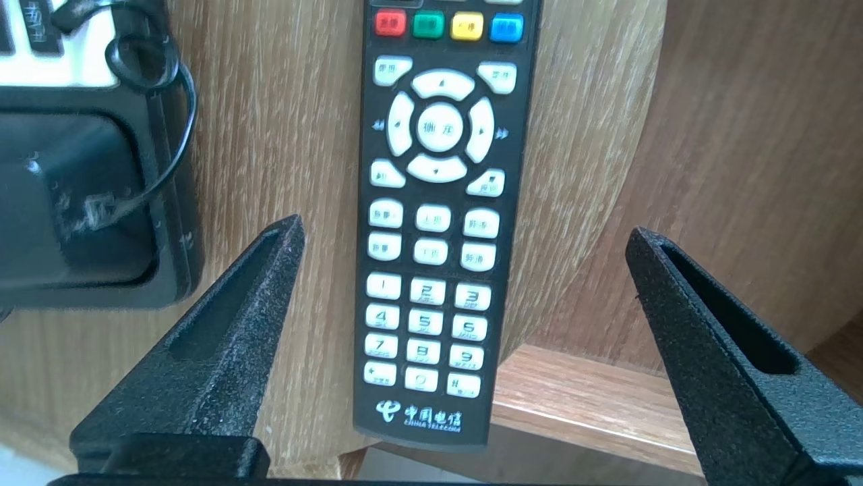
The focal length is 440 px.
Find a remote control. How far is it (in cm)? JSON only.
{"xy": [450, 49], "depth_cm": 12.2}
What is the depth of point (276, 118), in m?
0.153
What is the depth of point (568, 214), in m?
0.147
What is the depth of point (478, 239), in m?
0.134
